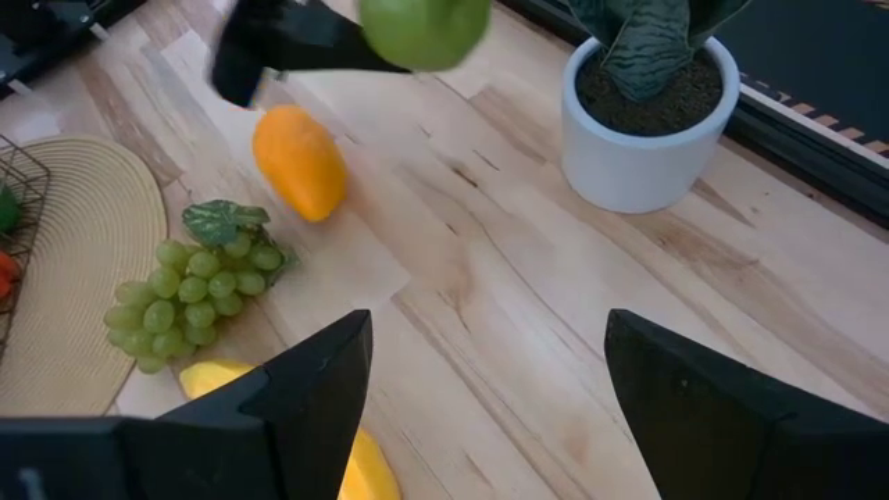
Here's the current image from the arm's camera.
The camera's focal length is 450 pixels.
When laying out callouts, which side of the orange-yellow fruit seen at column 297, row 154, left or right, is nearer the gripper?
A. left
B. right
B
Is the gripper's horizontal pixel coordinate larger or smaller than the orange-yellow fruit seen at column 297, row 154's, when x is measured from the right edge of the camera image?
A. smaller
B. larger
A
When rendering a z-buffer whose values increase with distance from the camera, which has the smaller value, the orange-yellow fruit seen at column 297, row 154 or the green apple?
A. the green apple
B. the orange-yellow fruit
A
